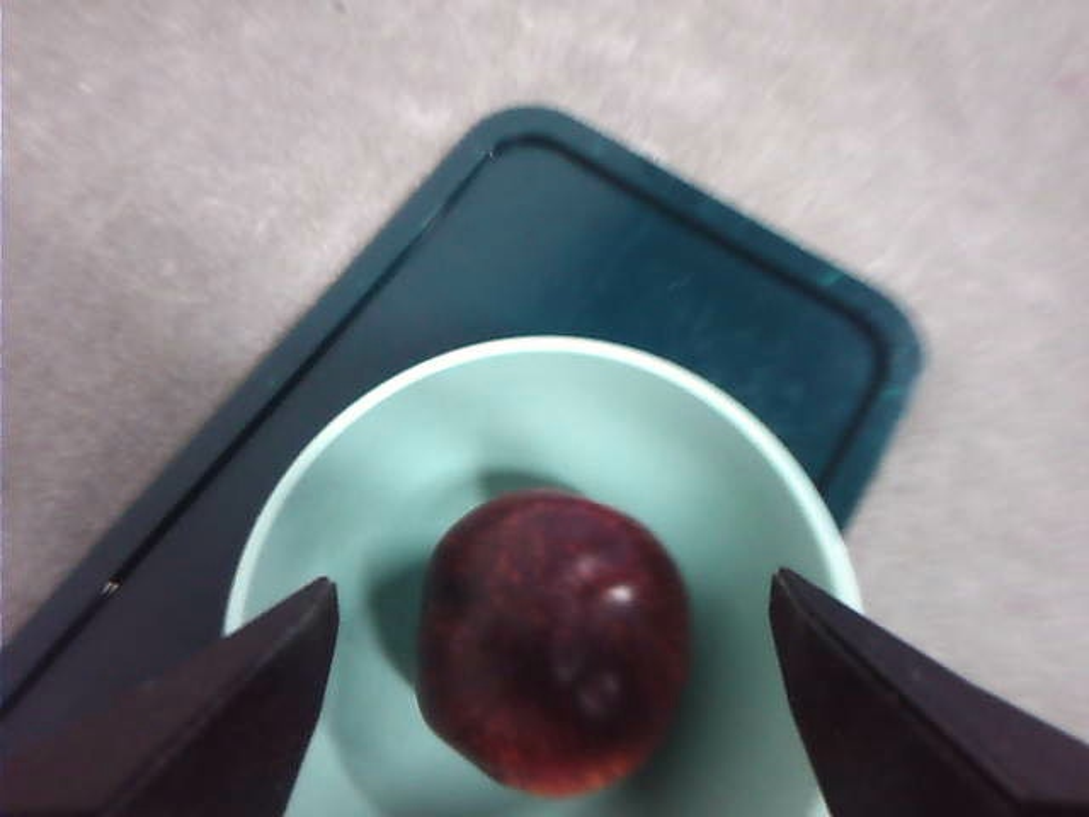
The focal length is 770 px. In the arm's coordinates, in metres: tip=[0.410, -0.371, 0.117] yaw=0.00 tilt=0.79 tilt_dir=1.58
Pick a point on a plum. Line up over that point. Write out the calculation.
Plum: pixel (557, 640)
Going straight down, the gripper lands at: (564, 623)
Error right in the picture: about -0.002 m
Error up in the picture: about -0.003 m
Picture right, in the arm's axes = (cos(yaw), sin(yaw)) = (cos(0.00), sin(0.00)) = (1.000, 0.000)
Picture up, in the arm's axes = (-sin(yaw), cos(yaw)) = (0.000, 1.000)
Move = error right * picture right + error up * picture up = -0.002 * (1.000, 0.000) + (-0.003) * (0.000, 1.000) = (-0.002, -0.003) m
Target = tip + move = (0.410, -0.371) + (-0.002, -0.003) = (0.408, -0.374) m
Distance to move = sqrt((-0.002)^2 + (-0.003)^2) = 0.004 m
Lined up to begin with (within 0.02 m)? 0.004 < 0.02, so yes
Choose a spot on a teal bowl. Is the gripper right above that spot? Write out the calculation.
Teal bowl: pixel (715, 479)
Going straight down, the gripper lands at: (564, 623)
Error right in the picture: about 0.036 m
Error up in the picture: about 0.038 m
Picture right, in the arm's axes = (cos(yaw), sin(yaw)) = (cos(0.00), sin(0.00)) = (1.000, 0.000)
Picture up, in the arm's axes = (-sin(yaw), cos(yaw)) = (0.000, 1.000)
Move = error right * picture right + error up * picture up = 0.036 * (1.000, 0.000) + 0.038 * (0.000, 1.000) = (0.036, 0.038) m
Target = tip + move = (0.410, -0.371) + (0.036, 0.038) = (0.446, -0.333) m
Distance to move = sqrt(0.036^2 + 0.038^2) = 0.052 m
Lined up (within 0.02 m)? 0.052 >= 0.02, so no
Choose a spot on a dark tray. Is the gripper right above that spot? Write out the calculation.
Dark tray: pixel (596, 239)
Going straight down, the gripper lands at: (564, 623)
Error right in the picture: about 0.010 m
Error up in the picture: about 0.130 m
Picture right, in the arm's axes = (cos(yaw), sin(yaw)) = (cos(0.00), sin(0.00)) = (1.000, 0.000)
Picture up, in the arm's axes = (-sin(yaw), cos(yaw)) = (0.000, 1.000)
Move = error right * picture right + error up * picture up = 0.010 * (1.000, 0.000) + 0.130 * (0.000, 1.000) = (0.010, 0.130) m
Target = tip + move = (0.410, -0.371) + (0.010, 0.130) = (0.420, -0.241) m
Distance to move = sqrt(0.010^2 + 0.130^2) = 0.130 m
Lined up (within 0.02 m)? 0.130 >= 0.02, so no
